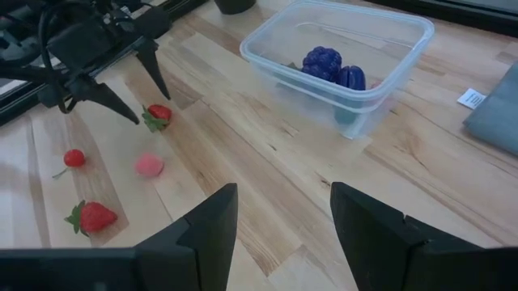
To bring the fingertips to the strawberry seen at 92,217, the gripper must move 19.6 cm to the left, 11.8 cm down and 14.7 cm forward.
